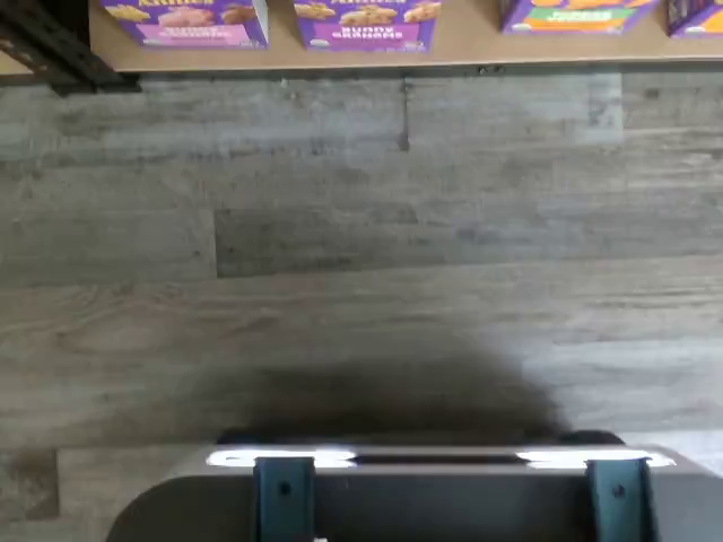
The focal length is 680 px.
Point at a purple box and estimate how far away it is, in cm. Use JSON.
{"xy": [546, 22], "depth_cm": 72.5}
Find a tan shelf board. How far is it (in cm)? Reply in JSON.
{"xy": [468, 38], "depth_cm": 76.8}
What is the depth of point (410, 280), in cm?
83.0
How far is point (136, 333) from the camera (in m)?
0.83
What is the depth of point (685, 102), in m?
0.84
